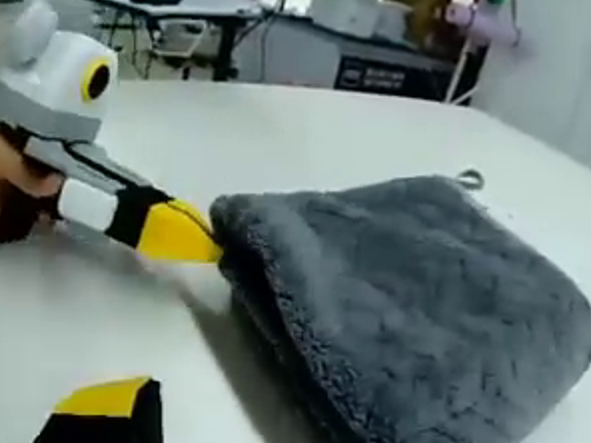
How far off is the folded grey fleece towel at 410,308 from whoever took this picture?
It's 19.3 centimeters away.
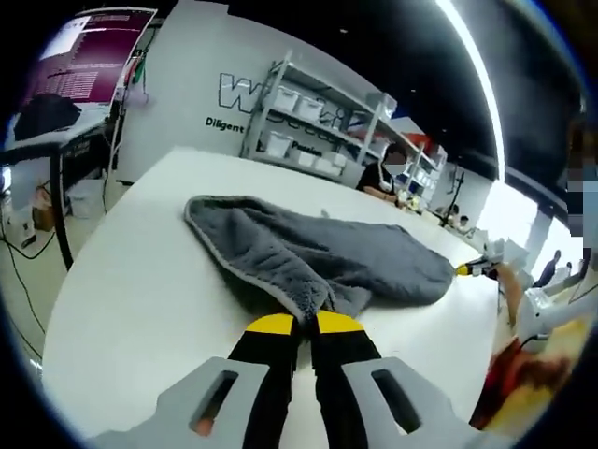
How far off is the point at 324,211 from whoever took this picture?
It's 54.1 centimeters away.
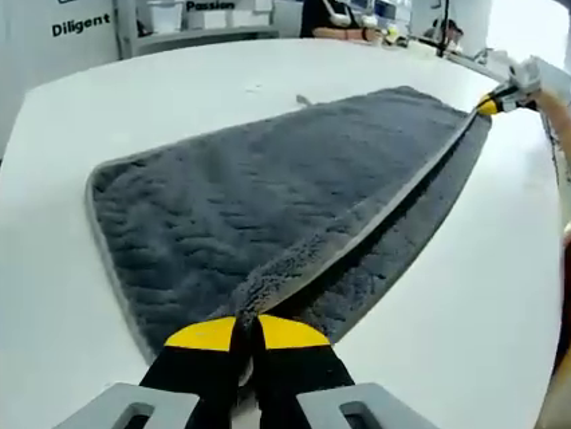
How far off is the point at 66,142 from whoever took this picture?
It's 31.1 centimeters away.
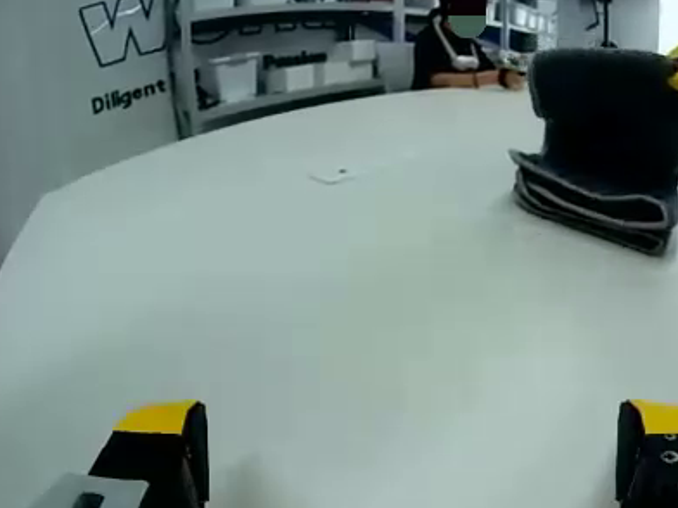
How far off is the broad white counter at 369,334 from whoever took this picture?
It's 19.8 centimeters away.
